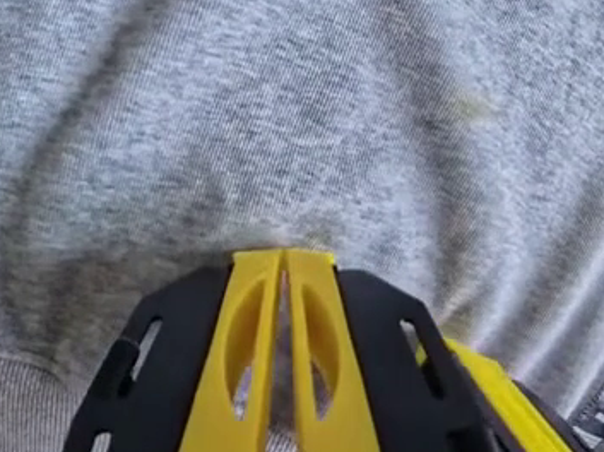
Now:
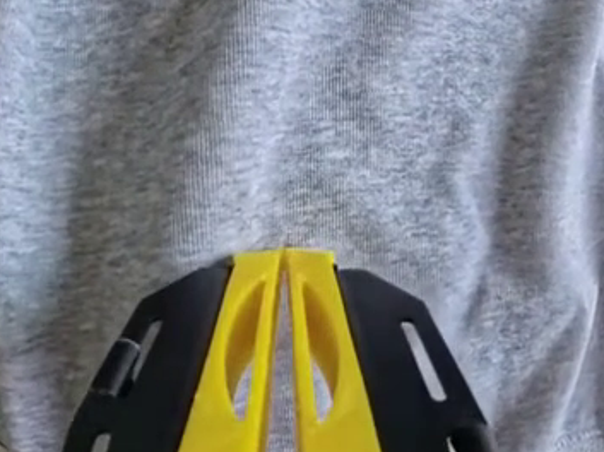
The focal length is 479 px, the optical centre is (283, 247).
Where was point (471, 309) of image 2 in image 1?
[53, 133]
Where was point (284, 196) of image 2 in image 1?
out of view
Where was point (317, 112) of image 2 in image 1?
out of view
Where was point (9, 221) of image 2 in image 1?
out of view
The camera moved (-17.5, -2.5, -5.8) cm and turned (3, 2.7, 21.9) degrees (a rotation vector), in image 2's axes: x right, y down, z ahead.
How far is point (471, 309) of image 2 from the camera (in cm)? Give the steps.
Match in image 1: (53, 133)
Lens distortion: too large to triangulate
Depth ≈ 20.3 cm
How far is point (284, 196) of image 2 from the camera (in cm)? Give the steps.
Match in image 1: out of view, so can't triangulate
Depth ≈ 17.8 cm
